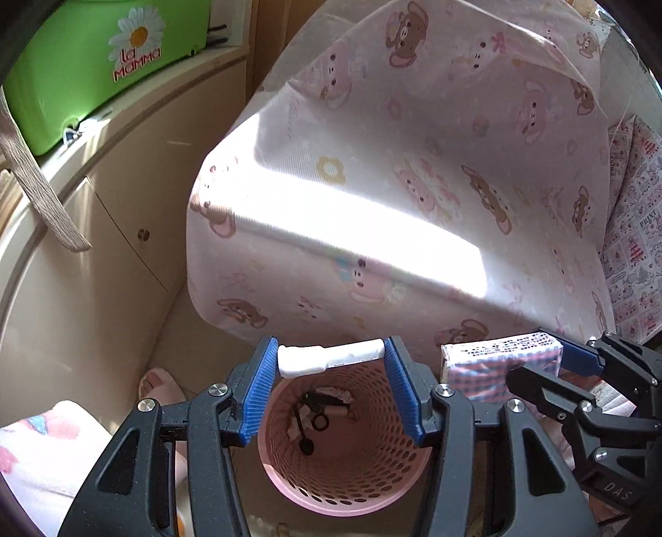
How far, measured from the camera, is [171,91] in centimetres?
25.3

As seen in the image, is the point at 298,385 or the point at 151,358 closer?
the point at 298,385

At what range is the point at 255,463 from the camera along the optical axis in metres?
0.403

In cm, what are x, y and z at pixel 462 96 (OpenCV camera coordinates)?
(16.0, -21.5, 21.7)

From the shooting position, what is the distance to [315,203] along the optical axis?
17.4 cm

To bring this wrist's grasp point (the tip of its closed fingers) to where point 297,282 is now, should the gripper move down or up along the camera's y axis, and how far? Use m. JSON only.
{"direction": "up", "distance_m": 0.029}

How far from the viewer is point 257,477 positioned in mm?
389

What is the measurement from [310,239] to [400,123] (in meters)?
0.196

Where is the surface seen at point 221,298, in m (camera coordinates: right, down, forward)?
(-0.122, 0.026, 0.271)

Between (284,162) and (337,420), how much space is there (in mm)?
490

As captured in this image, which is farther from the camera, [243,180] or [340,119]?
[340,119]

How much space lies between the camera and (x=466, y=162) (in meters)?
0.255

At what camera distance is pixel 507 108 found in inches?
7.91

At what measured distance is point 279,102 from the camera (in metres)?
0.181

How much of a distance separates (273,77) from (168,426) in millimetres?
357

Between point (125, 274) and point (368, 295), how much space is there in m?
0.381

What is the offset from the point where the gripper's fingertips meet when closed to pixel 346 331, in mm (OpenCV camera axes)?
(20, 31, 166)

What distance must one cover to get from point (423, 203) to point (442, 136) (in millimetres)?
135

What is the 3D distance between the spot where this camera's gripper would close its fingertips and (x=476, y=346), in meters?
0.081

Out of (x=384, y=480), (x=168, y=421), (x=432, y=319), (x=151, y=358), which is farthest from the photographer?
(x=151, y=358)

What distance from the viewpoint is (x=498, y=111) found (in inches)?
8.26

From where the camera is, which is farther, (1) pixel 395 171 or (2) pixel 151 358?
(2) pixel 151 358

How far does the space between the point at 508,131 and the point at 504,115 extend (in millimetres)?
22

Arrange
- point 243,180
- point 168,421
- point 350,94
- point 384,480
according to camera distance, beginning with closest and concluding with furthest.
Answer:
1. point 168,421
2. point 243,180
3. point 350,94
4. point 384,480

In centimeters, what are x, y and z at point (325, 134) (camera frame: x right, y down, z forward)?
(-0.4, -13.4, 21.5)

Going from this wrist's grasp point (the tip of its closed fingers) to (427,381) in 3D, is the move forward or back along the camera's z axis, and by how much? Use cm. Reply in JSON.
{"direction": "back", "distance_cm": 4.7}

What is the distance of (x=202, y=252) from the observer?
199mm
